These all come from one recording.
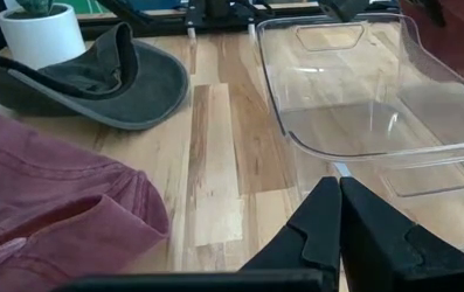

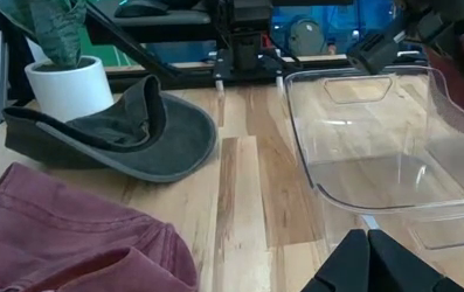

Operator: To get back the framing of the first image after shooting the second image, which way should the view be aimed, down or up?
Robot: Down
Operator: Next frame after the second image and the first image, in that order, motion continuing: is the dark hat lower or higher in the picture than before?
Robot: Higher
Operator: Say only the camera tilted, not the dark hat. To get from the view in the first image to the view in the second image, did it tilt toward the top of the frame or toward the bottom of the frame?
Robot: Toward the top of the frame
